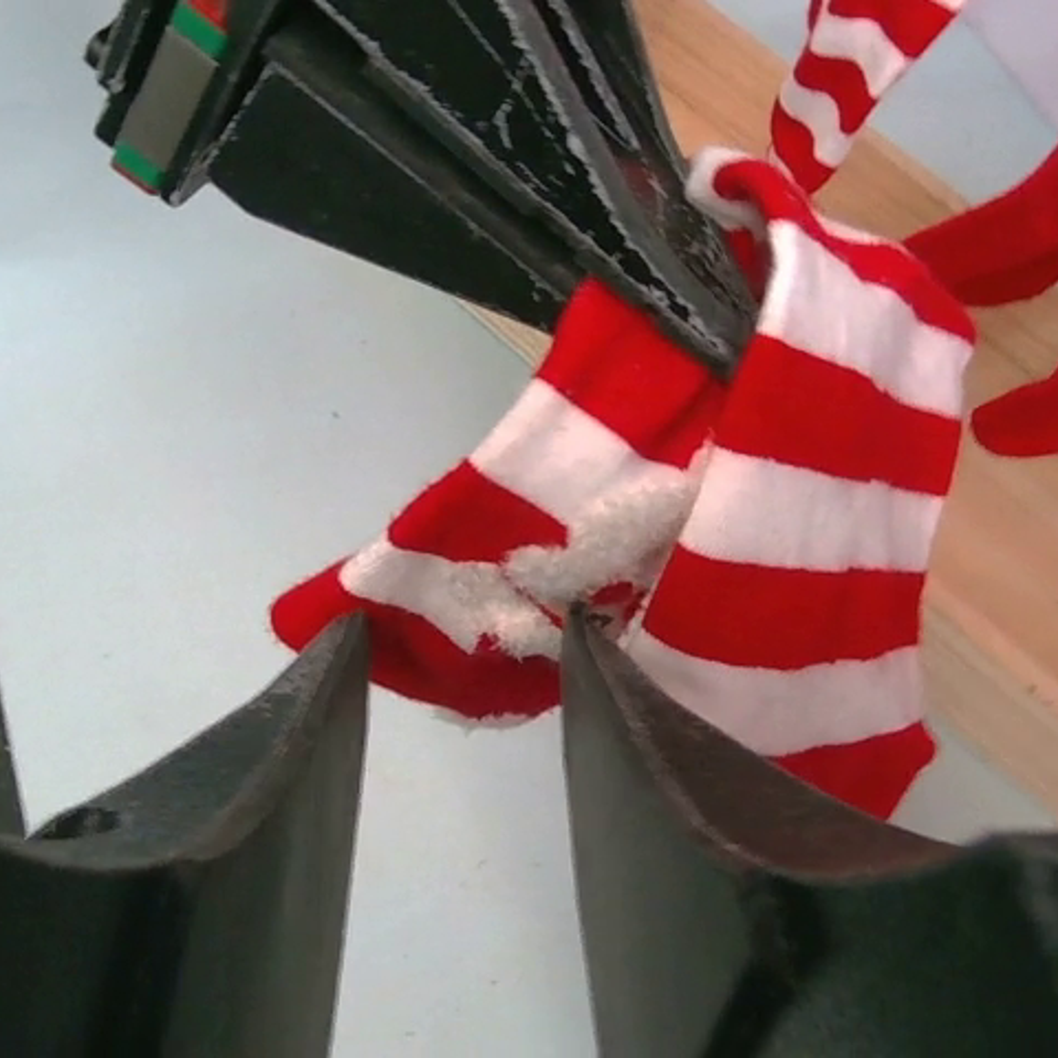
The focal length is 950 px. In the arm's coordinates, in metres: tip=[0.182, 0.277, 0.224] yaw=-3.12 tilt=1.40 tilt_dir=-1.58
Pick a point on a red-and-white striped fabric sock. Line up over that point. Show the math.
Red-and-white striped fabric sock: pixel (871, 42)
Spot straight below the gripper: (462, 637)
Error right in the picture ≈ 0.125 m
Error up in the picture ≈ 0.206 m
Picture right, in the arm's axes = (cos(yaw), sin(yaw)) = (cos(-3.12), sin(-3.12)) = (-1.000, -0.022)
Picture up, in the arm's axes = (-sin(yaw), cos(yaw)) = (0.022, -1.000)
Move = error right · picture right + error up · picture up = 0.125 · (-1.000, -0.022) + 0.206 · (0.022, -1.000) = (-0.120, -0.209) m
New position = tip + move = (0.182, 0.277) + (-0.120, -0.209) = (0.062, 0.068) m
Distance to move = √((-0.120)² + (-0.209)²) = 0.241 m
Lined up to begin with (within 0.02 m)? 0.241 ≥ 0.02, so no
